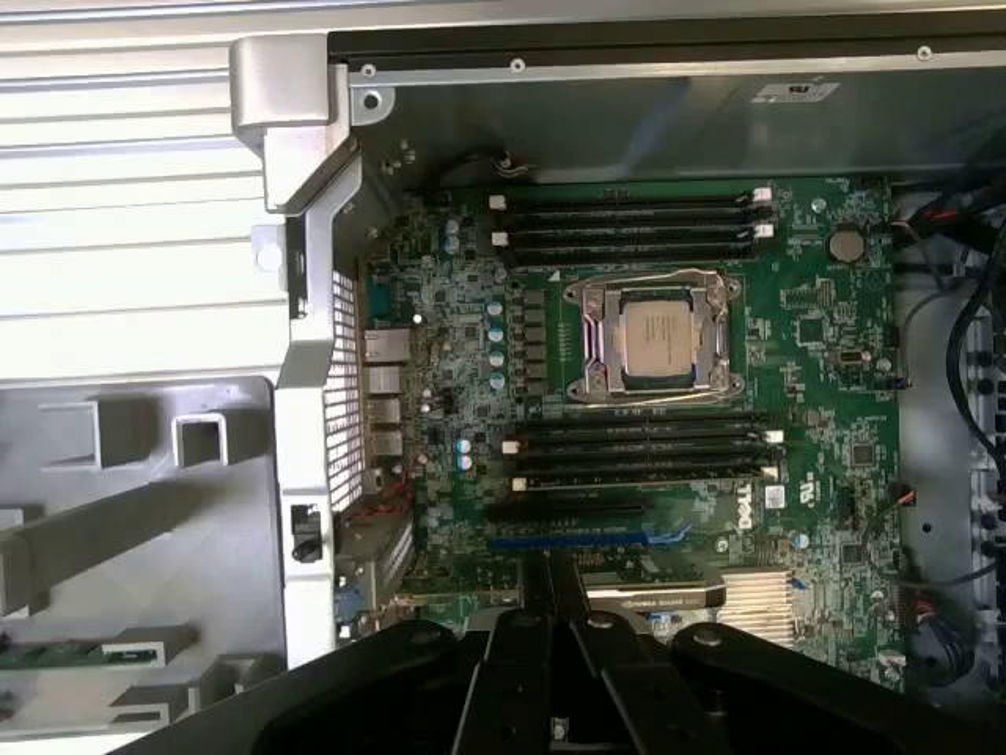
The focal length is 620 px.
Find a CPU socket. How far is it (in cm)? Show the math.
Position in the image: (654, 329)
Opposite edges: (583, 340), (728, 335)
Span in pixels = sqrt((728 - 583)**2 + (340 - 335)**2) = 145 px
Actual span ~ 8.3 cm
Depth = focal length * actual span / span in pixels = 620 * 8.3 / 145 = 35.5 cm
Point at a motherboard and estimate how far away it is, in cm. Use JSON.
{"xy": [640, 378], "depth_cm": 35.5}
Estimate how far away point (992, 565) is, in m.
0.35
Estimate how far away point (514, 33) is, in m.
0.22
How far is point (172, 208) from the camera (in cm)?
37.7
